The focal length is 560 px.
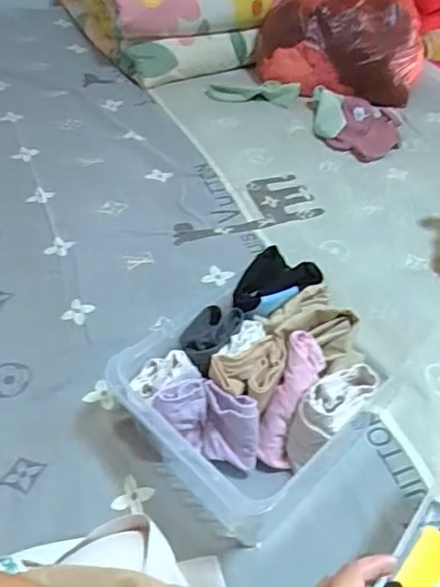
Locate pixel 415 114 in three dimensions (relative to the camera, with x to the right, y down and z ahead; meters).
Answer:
(0.407, -0.372, 1.151)

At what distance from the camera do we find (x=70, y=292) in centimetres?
81.6

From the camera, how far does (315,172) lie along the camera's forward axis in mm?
1023

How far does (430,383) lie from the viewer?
2.380 feet

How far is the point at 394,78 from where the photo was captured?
1139 mm

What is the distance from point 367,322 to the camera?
2.530 ft

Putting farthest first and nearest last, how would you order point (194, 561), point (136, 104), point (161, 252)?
point (136, 104)
point (161, 252)
point (194, 561)

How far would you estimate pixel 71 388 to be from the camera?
0.708 metres

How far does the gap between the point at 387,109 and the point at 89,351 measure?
2.628 ft

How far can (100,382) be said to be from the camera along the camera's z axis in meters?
0.714

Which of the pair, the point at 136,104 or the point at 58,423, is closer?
the point at 58,423

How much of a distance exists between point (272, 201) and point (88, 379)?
449 millimetres

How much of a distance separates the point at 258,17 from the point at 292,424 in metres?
0.951

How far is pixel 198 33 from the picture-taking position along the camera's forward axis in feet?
3.904

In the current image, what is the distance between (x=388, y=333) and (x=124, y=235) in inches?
16.91

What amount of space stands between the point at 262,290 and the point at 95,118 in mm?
659

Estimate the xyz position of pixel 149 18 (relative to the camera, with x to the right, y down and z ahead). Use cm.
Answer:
(-14.8, -57.4, 113.7)

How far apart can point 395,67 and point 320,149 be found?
264 millimetres

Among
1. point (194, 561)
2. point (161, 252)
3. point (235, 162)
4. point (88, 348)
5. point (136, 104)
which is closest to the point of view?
point (194, 561)

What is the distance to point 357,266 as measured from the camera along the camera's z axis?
86.2cm

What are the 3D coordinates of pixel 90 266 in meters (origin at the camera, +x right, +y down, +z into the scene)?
(-0.196, -0.041, 0.845)

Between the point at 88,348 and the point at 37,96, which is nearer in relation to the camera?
the point at 88,348

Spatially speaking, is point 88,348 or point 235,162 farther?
point 235,162
